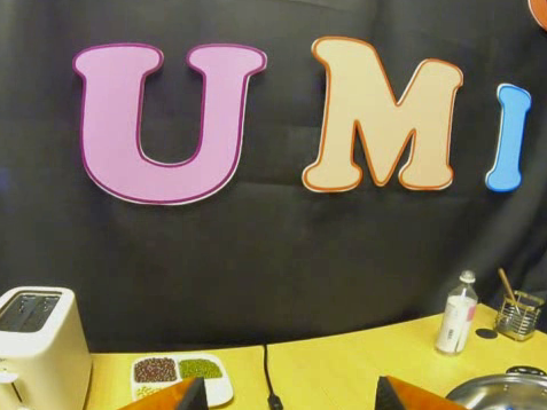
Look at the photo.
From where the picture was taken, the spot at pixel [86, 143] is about 20.1 inches away.
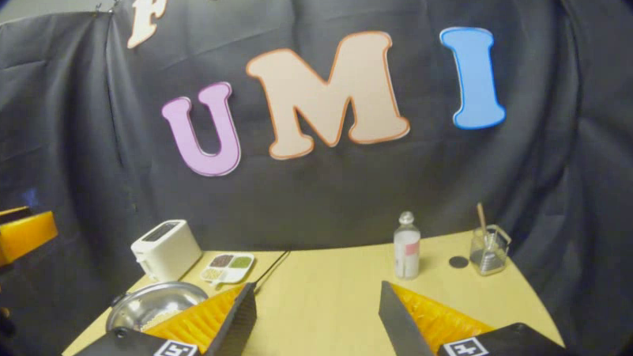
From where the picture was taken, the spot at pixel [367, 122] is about 23.6 inches away.
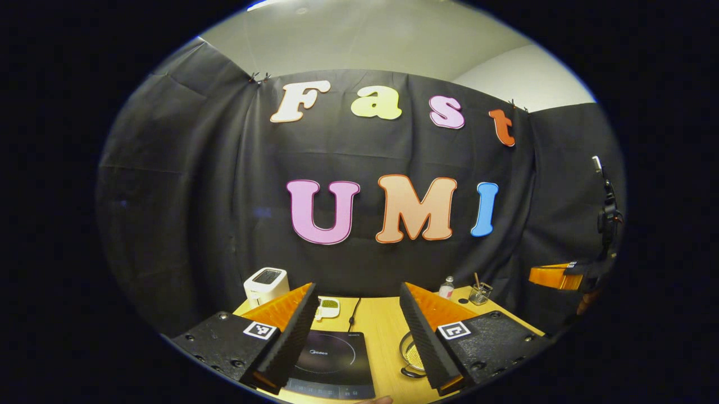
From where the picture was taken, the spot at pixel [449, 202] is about 26.0 inches away.
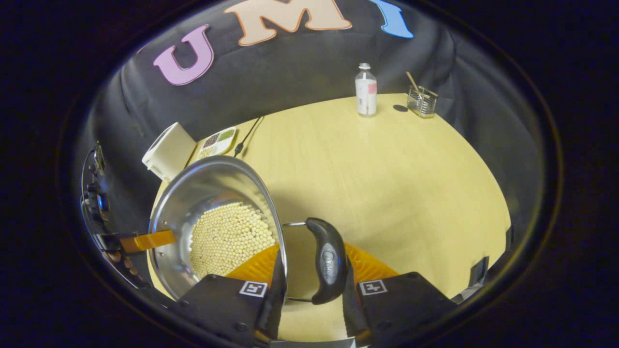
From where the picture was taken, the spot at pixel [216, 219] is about 8.6 inches away.
